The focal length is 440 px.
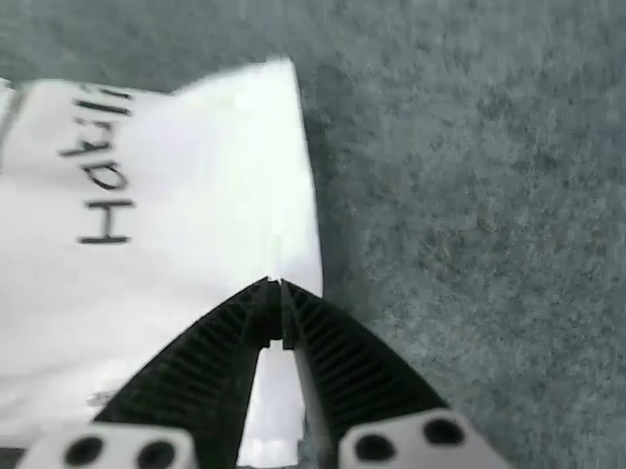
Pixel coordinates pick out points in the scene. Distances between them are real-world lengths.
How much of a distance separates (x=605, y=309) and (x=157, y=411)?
7.73 inches

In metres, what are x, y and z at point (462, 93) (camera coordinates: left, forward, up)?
(-0.065, 0.189, 0.057)

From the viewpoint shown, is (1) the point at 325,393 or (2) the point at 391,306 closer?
(1) the point at 325,393

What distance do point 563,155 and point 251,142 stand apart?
133 mm

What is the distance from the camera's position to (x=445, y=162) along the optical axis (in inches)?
7.51

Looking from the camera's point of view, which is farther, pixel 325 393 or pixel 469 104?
pixel 469 104

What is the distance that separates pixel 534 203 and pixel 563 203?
0.042 ft

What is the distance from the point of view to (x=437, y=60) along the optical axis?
0.187 m

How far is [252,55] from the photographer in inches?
7.38

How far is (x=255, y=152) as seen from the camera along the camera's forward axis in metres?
0.176

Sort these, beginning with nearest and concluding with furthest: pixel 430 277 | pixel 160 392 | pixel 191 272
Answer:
pixel 160 392, pixel 191 272, pixel 430 277

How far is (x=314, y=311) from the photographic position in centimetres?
11.8

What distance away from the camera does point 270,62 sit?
0.186 m

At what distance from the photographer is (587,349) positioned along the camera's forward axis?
0.647 feet

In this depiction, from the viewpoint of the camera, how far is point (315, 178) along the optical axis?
18.9cm

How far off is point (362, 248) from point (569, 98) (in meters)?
0.109

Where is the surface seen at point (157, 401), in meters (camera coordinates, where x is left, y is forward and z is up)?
(0.028, 0.085, -0.033)

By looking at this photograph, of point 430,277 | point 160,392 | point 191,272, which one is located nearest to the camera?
point 160,392

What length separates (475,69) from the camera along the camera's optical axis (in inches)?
7.40

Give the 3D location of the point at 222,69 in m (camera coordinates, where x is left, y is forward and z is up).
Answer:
(0.036, 0.189, 0.067)

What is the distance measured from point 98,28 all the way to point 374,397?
189mm

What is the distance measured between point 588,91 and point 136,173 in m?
0.191

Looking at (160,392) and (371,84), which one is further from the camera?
(371,84)
